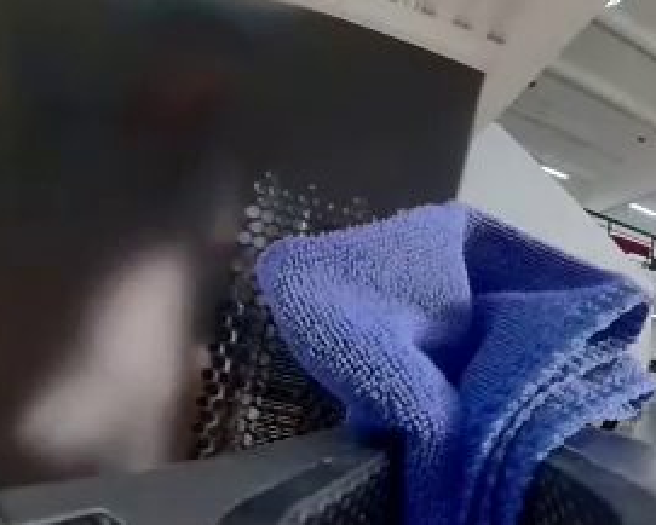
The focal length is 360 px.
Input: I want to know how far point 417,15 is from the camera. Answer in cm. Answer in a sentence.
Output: From the lens, point 417,15 is about 193.5 cm away.
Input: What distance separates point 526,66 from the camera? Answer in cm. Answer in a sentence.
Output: Point 526,66 appears at a camera distance of 172.3 cm.
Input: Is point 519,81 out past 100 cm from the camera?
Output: yep
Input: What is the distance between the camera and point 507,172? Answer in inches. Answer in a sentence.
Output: Along the camera's viewing axis, point 507,172 is 138.3 in out.
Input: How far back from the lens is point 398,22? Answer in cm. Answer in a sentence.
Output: The z-distance from the camera to point 398,22 is 194.7 cm.
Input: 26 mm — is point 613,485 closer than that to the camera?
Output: nope
